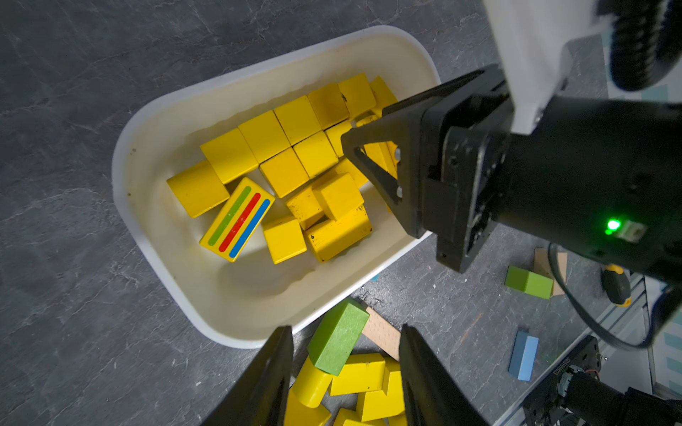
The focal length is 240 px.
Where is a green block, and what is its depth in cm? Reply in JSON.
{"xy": [339, 330], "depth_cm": 22.0}
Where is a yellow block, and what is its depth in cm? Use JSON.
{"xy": [197, 187], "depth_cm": 17.1}
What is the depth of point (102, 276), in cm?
17.9
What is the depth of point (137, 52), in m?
0.18
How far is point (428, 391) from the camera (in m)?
0.07
